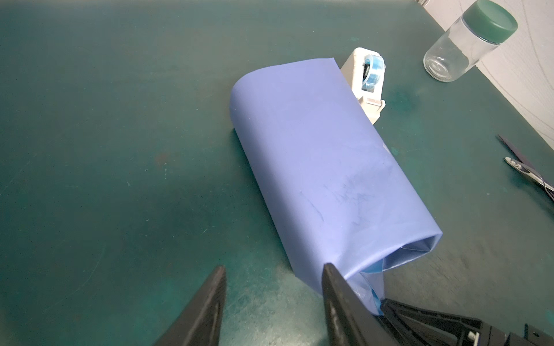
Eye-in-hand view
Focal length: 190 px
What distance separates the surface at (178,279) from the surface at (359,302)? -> 19.1 cm
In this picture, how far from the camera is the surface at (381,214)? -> 17.5 cm
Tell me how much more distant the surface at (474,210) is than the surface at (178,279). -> 10.4 cm
